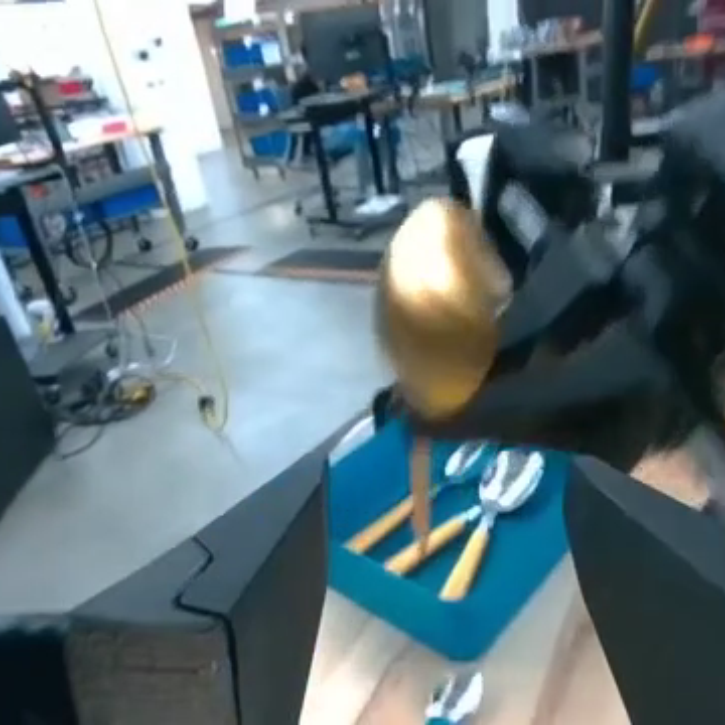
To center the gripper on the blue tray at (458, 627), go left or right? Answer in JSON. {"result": "right"}
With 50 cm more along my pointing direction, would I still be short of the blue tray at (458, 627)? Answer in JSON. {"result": false}
